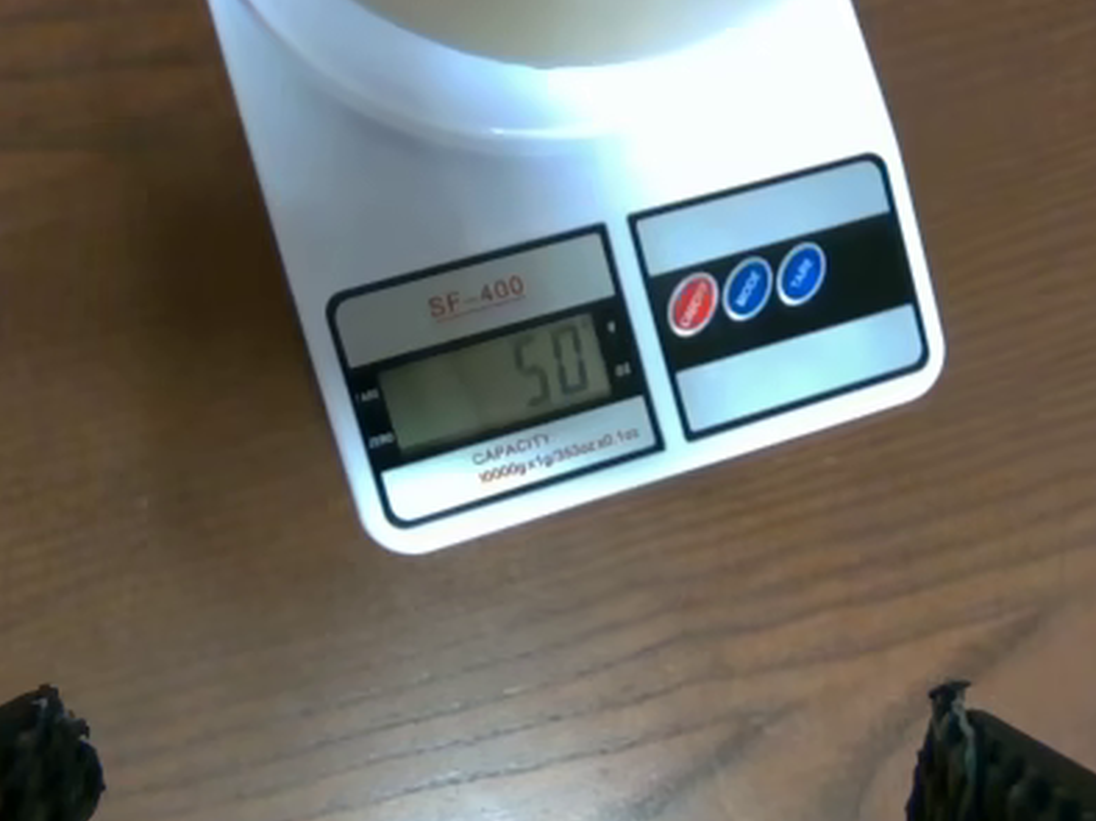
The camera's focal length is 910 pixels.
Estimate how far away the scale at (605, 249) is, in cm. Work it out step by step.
Physical span: about 15.0 cm
Edges: (281, 254), (877, 82)
Span in the image = sqrt((877 - 281)^2 + (254 - 82)^2) = 620 px
Depth = focal length * physical span / span in the image = 910 * 15.0 / 620 = 22.0 cm
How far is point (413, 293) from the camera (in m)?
0.204
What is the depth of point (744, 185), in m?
0.215
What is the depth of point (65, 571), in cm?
21.0
